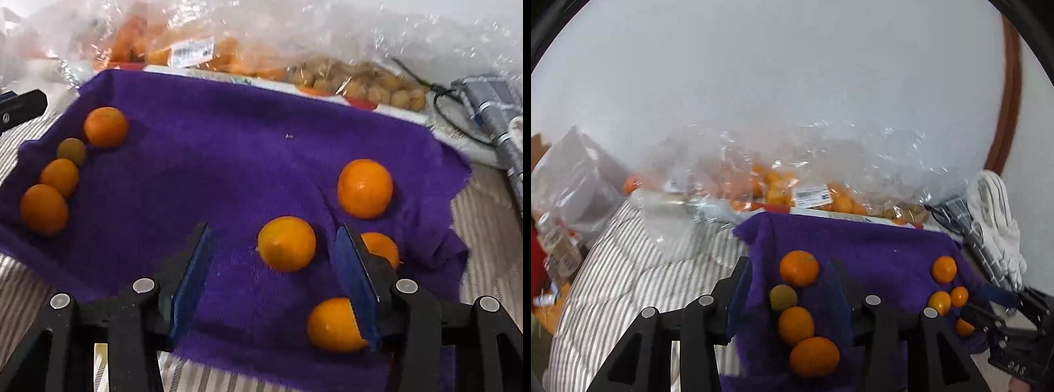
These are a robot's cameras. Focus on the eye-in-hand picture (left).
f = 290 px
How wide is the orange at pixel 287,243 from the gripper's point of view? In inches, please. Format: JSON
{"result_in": 1.4}

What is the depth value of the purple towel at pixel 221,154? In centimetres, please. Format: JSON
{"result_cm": 24.1}

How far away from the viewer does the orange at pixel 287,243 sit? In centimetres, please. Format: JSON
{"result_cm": 16.1}

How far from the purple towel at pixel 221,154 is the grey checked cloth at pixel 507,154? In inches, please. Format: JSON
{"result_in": 10.2}

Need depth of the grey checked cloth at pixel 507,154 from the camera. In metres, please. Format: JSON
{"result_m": 0.207}

